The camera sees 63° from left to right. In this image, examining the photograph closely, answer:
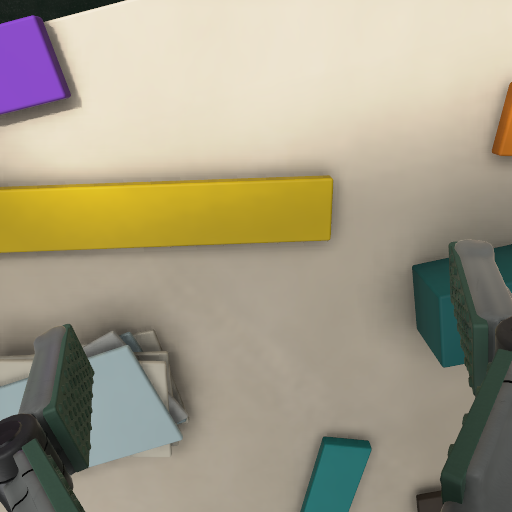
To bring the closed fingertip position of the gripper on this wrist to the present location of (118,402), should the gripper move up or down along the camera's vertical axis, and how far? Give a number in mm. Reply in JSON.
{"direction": "down", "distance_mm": 93}

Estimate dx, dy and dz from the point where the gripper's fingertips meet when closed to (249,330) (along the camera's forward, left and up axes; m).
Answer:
(0.180, 0.007, -0.039)

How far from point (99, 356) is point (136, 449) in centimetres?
9.6

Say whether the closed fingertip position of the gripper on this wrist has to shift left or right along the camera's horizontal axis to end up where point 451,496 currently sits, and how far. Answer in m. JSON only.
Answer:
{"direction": "right", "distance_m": 0.033}

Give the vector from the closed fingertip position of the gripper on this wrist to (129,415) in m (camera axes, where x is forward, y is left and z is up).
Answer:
(0.174, 0.102, -0.106)

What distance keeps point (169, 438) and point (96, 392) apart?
0.071 metres

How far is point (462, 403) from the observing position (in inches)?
14.78

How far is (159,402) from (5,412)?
120 mm

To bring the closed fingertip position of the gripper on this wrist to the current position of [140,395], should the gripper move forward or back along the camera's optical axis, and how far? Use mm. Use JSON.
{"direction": "forward", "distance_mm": 166}

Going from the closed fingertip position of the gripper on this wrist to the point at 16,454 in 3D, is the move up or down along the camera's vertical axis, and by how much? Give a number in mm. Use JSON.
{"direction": "down", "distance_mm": 27}

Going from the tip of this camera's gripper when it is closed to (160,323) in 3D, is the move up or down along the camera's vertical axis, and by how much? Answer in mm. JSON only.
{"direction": "down", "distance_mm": 33}

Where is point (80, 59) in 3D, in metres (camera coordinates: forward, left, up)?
(0.253, 0.106, 0.119)

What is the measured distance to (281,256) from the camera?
0.311 metres

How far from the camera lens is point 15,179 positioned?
0.924ft

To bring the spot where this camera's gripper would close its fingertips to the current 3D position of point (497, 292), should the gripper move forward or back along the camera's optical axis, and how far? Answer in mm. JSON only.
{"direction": "back", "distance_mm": 42}

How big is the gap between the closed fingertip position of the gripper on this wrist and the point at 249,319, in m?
0.178

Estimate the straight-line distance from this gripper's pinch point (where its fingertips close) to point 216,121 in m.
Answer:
0.158

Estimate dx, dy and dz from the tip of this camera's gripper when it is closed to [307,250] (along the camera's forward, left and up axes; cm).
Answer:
(15.2, -3.6, 2.5)

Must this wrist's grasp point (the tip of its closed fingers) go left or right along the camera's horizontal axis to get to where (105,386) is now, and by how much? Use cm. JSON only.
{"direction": "left", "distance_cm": 11.6}

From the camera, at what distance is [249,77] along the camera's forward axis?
10.24 inches
